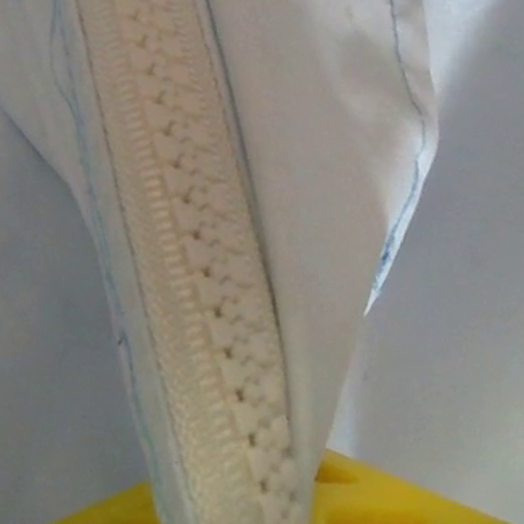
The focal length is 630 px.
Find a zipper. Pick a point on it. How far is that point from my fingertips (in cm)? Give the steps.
Where the fingertips would meet: pixel (273, 477), depth ≈ 9.4 cm
Zipper: pixel (217, 370), depth ≈ 6.1 cm
Forward = object depth − fingertip depth = 6.1 − 9.4 = -3.3 cm
Right of the fingertips ≈ -0.6 cm
Down from the fingertips ≈ -2.3 cm
Total distance = √(forward² + right² + down²) = √((-3.3)² + (-0.6)² + (-2.3)²) = 4.1 cm
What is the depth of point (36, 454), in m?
0.135
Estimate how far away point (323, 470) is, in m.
0.082
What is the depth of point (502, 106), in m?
0.159
